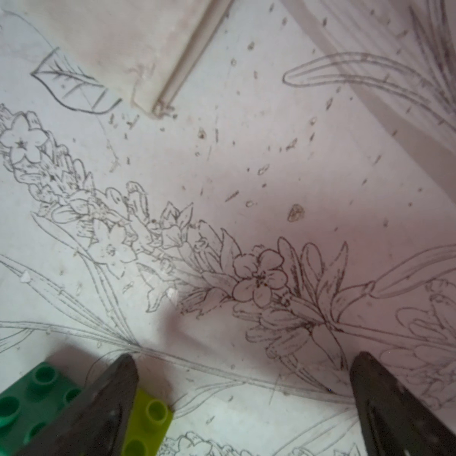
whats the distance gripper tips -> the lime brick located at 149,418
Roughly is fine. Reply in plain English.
Right now, the lime brick located at 149,418 is 5 centimetres from the gripper tips.
